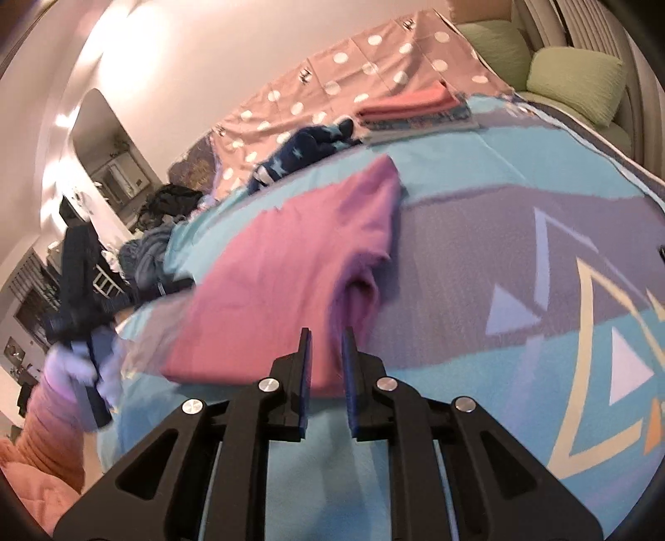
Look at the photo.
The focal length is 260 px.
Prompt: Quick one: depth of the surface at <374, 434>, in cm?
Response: 6.6 centimeters from the camera.

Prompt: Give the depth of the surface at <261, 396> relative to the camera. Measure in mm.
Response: Its depth is about 71 millimeters.

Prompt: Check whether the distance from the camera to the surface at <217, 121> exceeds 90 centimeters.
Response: yes

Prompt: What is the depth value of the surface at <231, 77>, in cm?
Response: I'd say 112.4 centimeters.

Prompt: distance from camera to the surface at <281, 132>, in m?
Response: Estimated at 1.091 meters.

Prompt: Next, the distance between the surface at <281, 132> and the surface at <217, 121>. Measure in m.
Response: Just about 0.603 meters.

